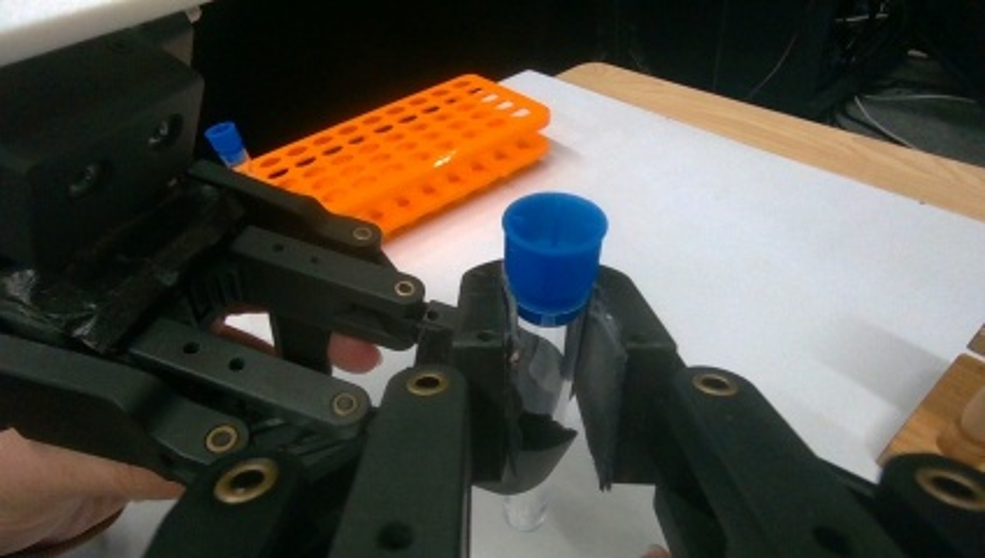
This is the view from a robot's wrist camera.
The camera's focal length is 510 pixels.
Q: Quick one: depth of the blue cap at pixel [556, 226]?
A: 6.9 centimetres.
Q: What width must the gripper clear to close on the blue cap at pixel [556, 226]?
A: 1.2 centimetres.
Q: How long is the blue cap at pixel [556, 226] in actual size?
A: 1.8 centimetres.
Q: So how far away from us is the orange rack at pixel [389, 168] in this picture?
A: 36.3 centimetres.
